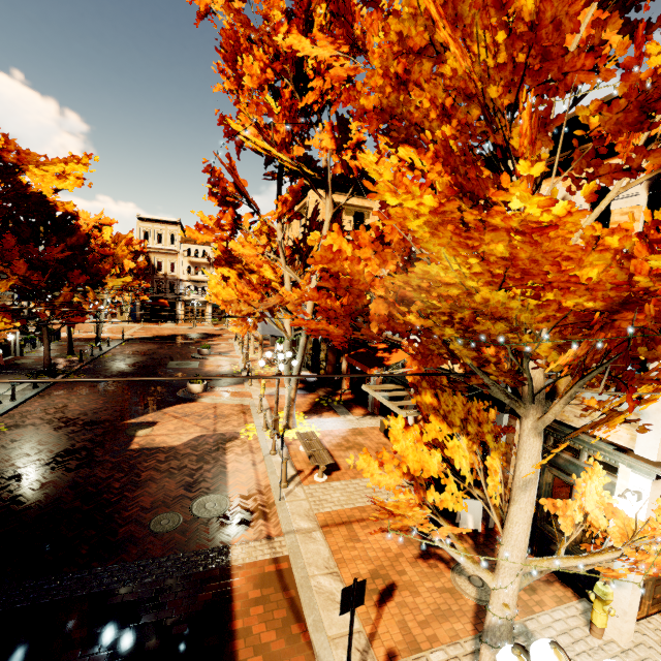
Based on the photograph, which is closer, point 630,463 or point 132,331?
point 630,463

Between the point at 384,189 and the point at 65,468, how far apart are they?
42.1 ft

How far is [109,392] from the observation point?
17.1m

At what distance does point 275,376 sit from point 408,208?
188cm

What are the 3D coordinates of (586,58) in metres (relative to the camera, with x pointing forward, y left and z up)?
(2.18, -1.69, 1.80)

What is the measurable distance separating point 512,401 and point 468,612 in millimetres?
5090

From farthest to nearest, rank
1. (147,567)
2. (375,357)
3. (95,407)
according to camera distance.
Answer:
(95,407) > (375,357) > (147,567)

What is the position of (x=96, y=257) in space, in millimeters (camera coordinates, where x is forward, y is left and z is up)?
(23812, 16855, 5246)

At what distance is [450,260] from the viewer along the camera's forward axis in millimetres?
2543

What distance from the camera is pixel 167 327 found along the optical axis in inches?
1673

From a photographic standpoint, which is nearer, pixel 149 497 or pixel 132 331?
pixel 149 497

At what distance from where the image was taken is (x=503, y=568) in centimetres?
405

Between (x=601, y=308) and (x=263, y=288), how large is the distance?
34.5ft

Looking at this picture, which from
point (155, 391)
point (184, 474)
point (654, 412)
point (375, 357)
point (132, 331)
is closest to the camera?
point (654, 412)

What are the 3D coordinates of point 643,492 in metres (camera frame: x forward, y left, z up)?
(5.55, -5.26, -2.71)

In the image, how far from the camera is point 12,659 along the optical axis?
16.6 ft

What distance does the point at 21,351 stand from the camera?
22.7 metres

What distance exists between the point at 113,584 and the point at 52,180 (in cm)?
1218

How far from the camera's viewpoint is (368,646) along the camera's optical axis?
550 centimetres

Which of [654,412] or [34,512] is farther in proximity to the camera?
[34,512]

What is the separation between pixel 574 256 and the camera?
2260 millimetres

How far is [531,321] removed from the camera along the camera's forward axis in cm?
285

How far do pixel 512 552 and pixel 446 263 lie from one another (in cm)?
374
